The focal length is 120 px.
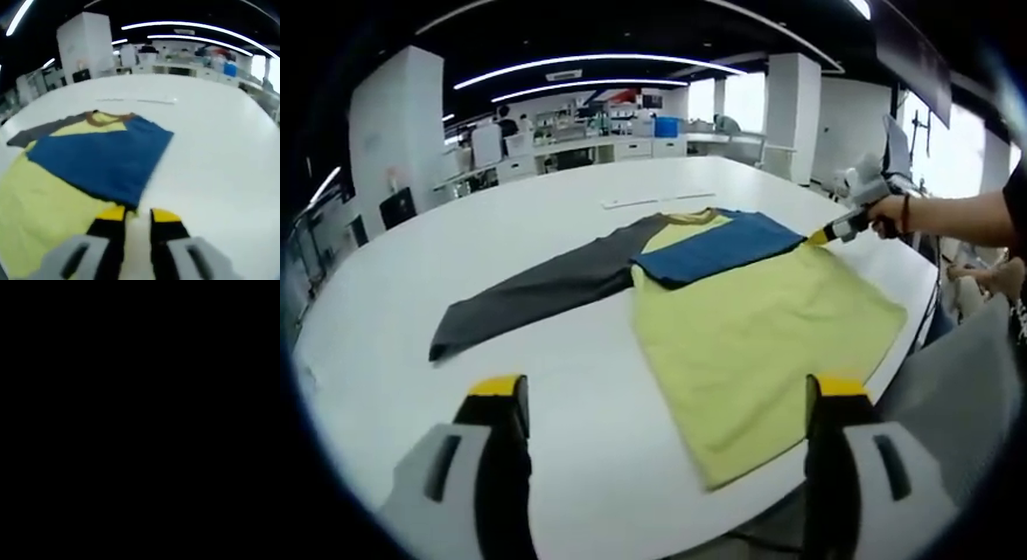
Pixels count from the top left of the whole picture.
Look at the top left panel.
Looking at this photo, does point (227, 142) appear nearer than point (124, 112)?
Yes

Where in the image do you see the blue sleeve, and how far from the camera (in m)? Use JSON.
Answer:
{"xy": [101, 157], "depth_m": 0.185}

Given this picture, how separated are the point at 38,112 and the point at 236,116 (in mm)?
933

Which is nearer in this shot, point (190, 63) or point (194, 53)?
point (190, 63)

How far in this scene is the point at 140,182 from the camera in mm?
142

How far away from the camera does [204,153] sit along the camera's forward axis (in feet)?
0.588

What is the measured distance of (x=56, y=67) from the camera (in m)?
2.213

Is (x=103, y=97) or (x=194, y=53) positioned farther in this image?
(x=194, y=53)

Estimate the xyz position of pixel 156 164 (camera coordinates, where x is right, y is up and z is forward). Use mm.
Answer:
(22, -33, 165)

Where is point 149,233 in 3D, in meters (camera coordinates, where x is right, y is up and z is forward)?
(0.011, -0.093, 0.097)

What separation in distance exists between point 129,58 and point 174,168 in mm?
2437

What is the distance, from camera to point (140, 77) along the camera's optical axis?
0.743 meters

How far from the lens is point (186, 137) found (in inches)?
8.49

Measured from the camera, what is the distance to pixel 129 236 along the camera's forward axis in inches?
3.72

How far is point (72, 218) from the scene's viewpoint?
0.110 m

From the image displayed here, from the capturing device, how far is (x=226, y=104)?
0.351 metres

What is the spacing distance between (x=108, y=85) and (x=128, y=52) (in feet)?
6.030

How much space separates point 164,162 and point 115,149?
0.082 metres
